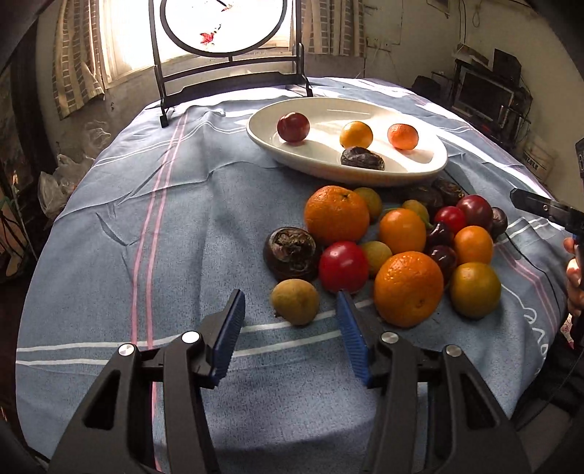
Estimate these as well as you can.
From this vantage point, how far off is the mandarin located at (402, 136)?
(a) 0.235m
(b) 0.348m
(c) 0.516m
(a)
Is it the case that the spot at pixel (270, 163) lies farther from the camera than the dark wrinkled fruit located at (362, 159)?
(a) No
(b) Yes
(b)
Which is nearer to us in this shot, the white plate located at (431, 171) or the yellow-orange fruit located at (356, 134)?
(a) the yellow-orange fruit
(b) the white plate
(b)
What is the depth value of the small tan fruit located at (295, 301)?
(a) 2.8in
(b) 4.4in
(b)
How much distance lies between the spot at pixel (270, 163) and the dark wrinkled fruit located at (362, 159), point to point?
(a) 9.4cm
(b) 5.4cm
(a)
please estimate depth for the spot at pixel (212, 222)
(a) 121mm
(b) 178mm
(b)
